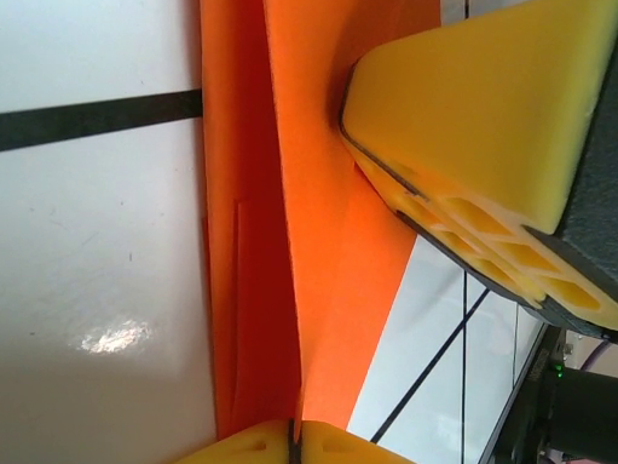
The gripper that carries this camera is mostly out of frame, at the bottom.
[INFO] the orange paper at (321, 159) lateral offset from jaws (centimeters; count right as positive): 0.5
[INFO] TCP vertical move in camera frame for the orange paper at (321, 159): up
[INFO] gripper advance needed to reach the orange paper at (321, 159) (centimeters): 2.2
